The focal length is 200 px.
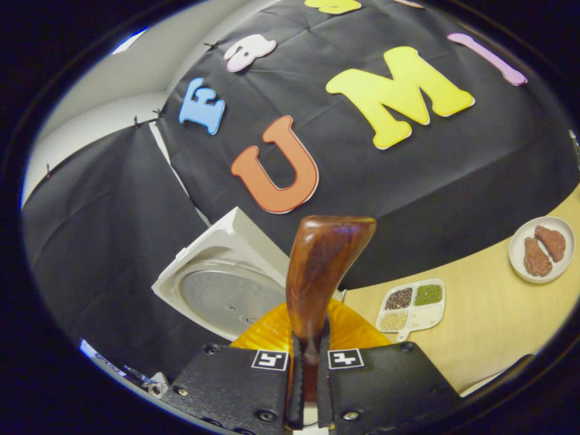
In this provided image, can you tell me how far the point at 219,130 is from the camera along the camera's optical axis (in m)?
0.616

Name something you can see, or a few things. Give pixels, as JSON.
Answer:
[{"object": "open lid", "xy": [222, 290]}, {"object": "table", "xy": [494, 314]}]

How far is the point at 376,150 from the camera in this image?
45.8 cm

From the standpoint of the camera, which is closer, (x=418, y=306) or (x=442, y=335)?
(x=442, y=335)

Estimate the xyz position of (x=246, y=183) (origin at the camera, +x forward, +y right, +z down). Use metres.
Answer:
(0.642, -0.149, -0.131)

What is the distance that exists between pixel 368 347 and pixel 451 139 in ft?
1.827

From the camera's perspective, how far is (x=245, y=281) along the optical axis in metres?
0.175

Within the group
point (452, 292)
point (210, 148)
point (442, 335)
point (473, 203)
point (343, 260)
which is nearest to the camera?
point (343, 260)

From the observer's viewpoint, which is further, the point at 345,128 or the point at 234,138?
the point at 234,138

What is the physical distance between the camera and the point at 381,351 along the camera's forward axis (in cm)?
5.7

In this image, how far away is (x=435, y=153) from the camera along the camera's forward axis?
14.80 inches

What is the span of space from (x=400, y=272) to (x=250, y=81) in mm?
903

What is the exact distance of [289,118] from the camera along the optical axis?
1.724 ft

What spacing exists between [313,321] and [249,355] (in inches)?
1.51

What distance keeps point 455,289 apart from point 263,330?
0.448 m

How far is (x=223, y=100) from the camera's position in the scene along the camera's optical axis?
1.884ft

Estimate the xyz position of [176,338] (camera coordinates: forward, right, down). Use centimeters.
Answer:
(64.5, -58.2, 65.7)

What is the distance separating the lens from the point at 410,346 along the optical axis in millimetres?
55
